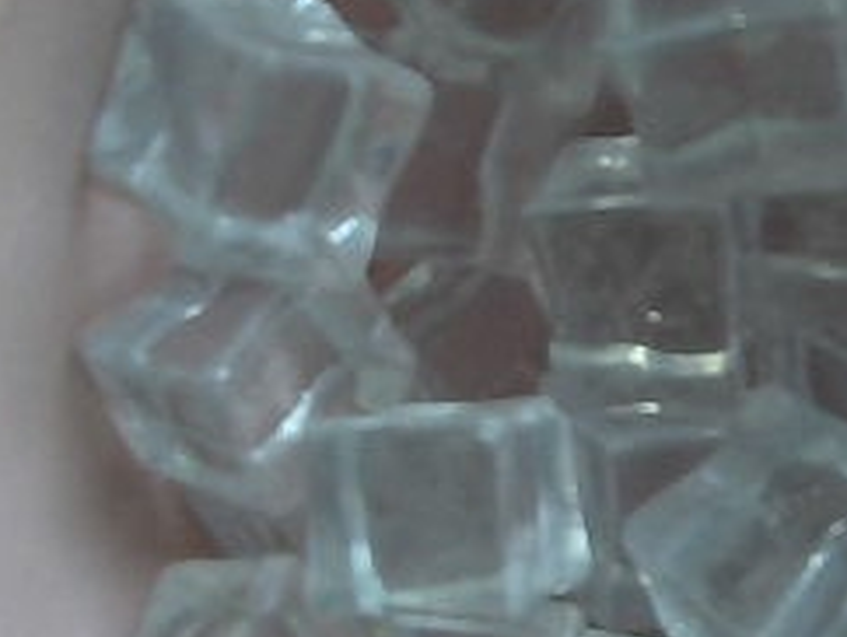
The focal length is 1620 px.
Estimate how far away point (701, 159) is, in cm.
16.2
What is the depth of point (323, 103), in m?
0.163
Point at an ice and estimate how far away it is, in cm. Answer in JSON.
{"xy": [253, 120], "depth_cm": 16.2}
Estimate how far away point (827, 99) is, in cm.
15.7
